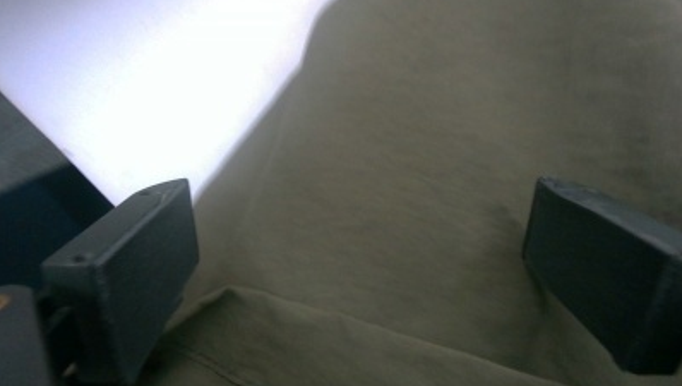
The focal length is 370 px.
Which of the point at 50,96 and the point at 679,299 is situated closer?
the point at 679,299

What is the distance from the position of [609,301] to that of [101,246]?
0.322 feet

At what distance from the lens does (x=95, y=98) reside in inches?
6.88

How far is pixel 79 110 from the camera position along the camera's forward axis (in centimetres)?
17.2

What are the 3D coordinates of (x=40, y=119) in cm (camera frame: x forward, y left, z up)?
(17.2, 14.2, 3.5)

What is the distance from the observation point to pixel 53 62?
18.6cm

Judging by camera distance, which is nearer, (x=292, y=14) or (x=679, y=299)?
(x=679, y=299)

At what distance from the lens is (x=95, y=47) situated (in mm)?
189

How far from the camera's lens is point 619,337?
0.239 feet

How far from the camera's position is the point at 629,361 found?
71 millimetres

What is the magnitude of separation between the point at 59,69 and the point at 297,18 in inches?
4.82

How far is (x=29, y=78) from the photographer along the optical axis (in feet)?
0.60

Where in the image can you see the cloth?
(442,120)

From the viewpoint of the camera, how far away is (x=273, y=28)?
0.19m

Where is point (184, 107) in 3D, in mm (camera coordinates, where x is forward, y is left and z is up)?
(170, 72, 39)

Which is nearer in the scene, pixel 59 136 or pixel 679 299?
pixel 679 299

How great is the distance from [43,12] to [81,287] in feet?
0.71

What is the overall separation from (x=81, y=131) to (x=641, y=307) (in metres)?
0.20
